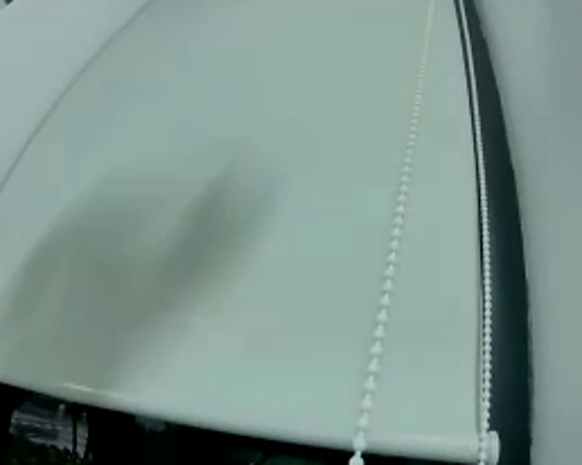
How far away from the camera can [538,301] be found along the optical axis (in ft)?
0.654

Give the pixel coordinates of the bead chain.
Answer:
(389, 276)

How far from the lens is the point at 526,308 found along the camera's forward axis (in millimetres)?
212

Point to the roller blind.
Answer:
[195, 217]

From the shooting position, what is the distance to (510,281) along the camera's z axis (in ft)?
0.748

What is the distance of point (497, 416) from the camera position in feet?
0.568

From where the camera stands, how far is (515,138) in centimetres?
29.3

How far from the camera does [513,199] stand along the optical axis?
0.892 ft

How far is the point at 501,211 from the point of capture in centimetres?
26.7

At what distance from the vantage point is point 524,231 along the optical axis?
24.5 cm
